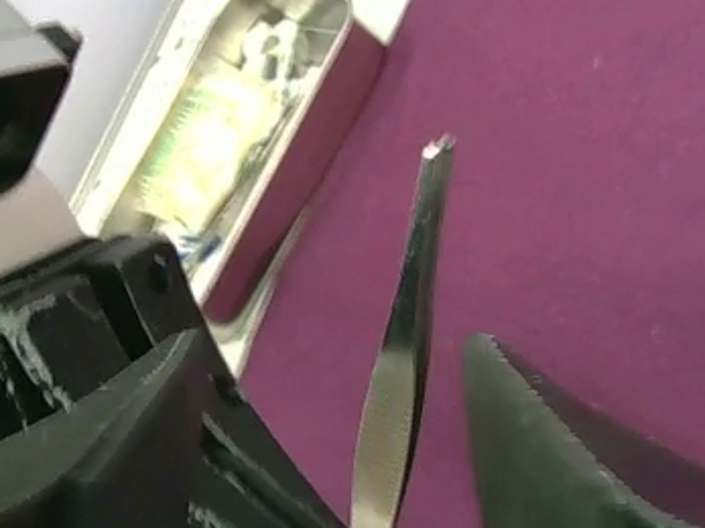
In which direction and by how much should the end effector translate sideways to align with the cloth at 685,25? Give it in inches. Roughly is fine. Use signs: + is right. 6
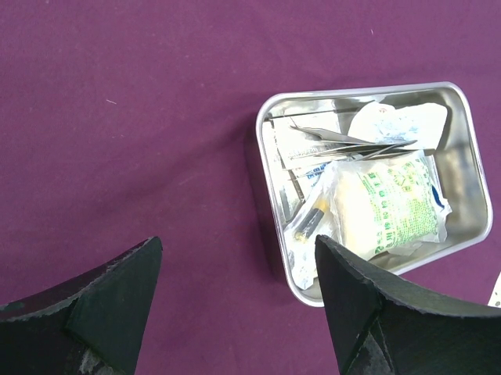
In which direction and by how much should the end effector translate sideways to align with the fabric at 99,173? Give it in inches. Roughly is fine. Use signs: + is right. -4
